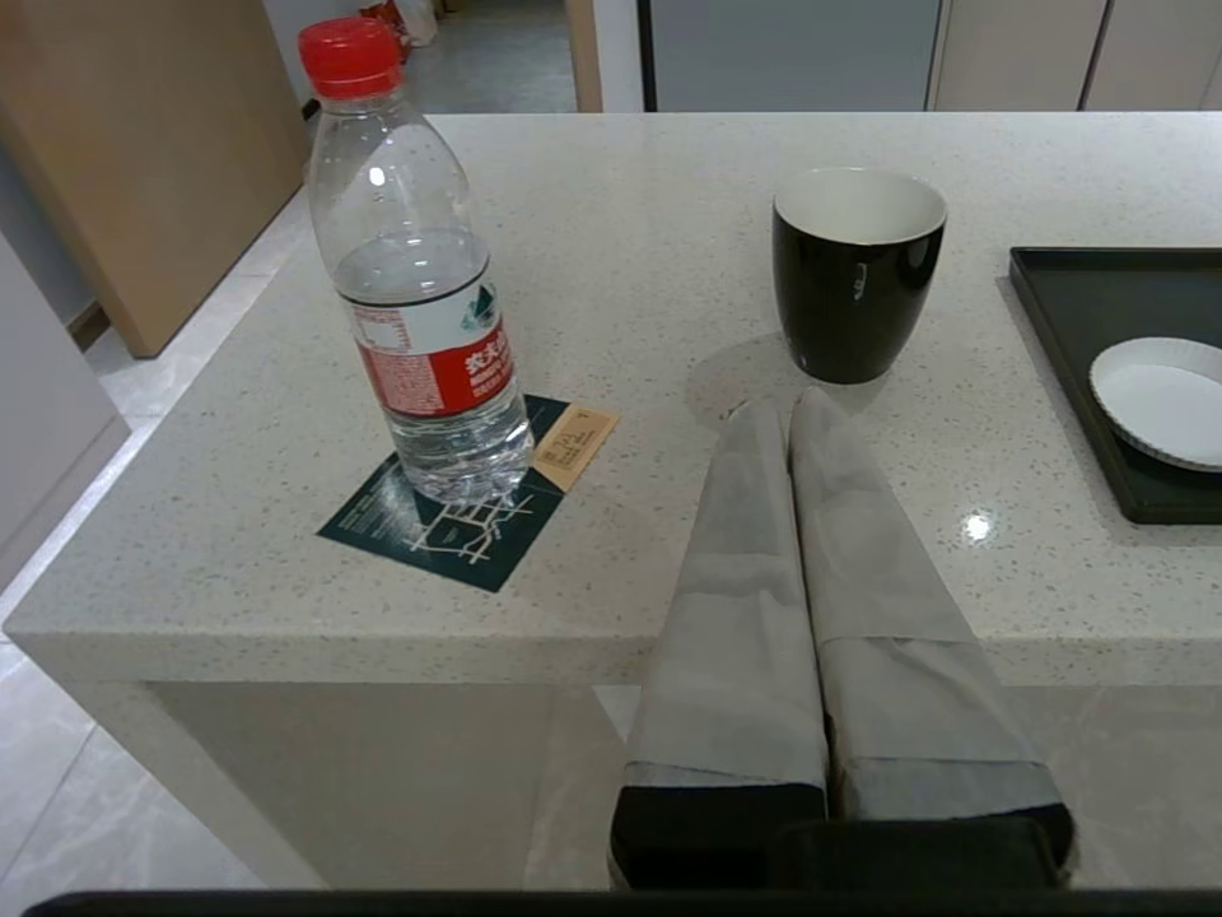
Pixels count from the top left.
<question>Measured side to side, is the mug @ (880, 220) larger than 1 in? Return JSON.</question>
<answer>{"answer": true}</answer>
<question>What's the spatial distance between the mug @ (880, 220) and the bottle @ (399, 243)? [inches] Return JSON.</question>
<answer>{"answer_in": 10.7}</answer>
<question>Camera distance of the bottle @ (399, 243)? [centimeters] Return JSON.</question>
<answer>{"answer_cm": 30.9}</answer>
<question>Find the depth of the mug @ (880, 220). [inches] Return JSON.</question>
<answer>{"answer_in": 18.4}</answer>
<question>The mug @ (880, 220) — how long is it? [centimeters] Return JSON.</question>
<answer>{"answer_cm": 12.0}</answer>
